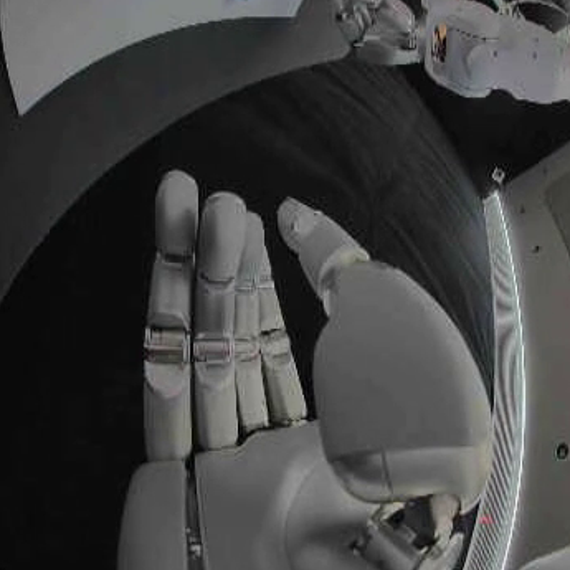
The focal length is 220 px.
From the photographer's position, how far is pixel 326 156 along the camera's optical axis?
34.42 inches

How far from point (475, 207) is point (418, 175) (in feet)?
3.857

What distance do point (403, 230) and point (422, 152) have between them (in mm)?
755

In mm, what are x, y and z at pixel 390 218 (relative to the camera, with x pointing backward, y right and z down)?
(-975, 500, -258)

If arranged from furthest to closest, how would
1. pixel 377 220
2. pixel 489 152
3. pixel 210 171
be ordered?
pixel 489 152 > pixel 377 220 > pixel 210 171

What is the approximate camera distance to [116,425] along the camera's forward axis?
1.106 ft

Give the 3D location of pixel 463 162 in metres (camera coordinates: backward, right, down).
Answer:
(-1.866, 1.970, -1.140)

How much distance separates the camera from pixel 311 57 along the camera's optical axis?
1.457ft

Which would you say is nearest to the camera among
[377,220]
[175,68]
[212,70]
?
[175,68]

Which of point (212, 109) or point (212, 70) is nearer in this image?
point (212, 70)

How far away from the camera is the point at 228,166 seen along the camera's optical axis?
2.210ft

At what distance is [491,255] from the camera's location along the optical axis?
5.325 ft

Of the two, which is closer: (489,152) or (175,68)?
(175,68)

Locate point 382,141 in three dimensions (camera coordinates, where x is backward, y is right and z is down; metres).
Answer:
(-1.103, 0.542, -0.667)

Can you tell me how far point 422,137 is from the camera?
140.2 centimetres

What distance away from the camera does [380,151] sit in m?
1.071

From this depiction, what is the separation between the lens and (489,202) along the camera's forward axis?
1.875m

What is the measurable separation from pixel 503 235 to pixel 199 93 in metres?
2.714

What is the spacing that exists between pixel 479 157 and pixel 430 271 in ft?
6.334

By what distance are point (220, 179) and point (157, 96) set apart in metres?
0.443

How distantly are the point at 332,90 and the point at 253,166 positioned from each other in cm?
70.1

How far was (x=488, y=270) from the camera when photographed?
153.8 centimetres

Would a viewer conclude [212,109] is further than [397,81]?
No
